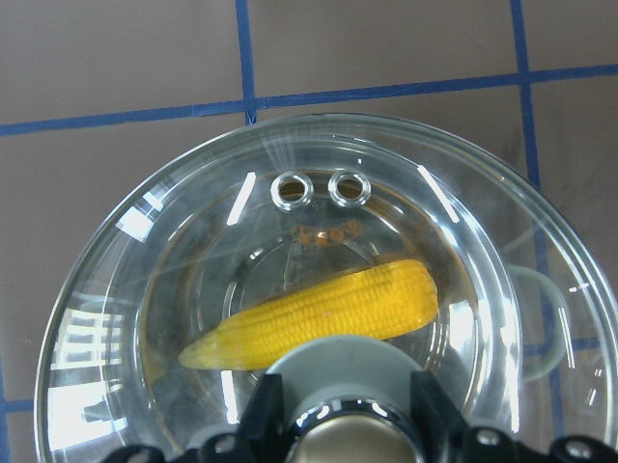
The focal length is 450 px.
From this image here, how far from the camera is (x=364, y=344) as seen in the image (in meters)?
0.149

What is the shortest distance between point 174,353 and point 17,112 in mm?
287

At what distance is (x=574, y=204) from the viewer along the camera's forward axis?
39.0cm

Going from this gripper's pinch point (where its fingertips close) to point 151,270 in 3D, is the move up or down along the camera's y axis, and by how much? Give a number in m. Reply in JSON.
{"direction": "up", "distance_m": 0.040}

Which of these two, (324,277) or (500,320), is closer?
(500,320)

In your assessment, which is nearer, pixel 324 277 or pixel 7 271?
pixel 324 277

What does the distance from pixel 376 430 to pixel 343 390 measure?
0.017 metres

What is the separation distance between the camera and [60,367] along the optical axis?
184mm

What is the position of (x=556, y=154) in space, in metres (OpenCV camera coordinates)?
(0.212, -0.065, 0.390)

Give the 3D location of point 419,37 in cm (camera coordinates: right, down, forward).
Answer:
(9.1, -16.8, 39.0)

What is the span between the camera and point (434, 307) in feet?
0.946

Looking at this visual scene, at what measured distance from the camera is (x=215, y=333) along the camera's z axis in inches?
10.74

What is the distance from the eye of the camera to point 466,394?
0.254m

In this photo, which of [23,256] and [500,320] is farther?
[23,256]

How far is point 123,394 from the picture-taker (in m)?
0.208

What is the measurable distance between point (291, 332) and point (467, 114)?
0.805ft

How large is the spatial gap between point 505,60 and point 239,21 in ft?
0.770

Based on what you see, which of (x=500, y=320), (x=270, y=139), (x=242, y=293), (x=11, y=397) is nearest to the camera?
(x=270, y=139)

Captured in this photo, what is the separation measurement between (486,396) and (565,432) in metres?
0.140

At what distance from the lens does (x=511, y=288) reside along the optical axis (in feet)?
0.734

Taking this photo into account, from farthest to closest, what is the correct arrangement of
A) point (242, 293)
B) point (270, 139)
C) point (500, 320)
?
point (242, 293), point (500, 320), point (270, 139)

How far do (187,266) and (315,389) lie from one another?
0.386 ft

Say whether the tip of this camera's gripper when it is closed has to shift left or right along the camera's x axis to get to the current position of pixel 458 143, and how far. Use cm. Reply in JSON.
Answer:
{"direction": "right", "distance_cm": 4.9}

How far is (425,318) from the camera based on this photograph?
0.946 ft

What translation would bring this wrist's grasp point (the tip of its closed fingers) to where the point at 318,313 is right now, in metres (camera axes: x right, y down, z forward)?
(-0.009, -0.005, 0.130)

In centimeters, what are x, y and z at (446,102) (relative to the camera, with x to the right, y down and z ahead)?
(11.5, -11.0, 38.9)

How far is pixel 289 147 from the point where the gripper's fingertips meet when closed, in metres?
0.110
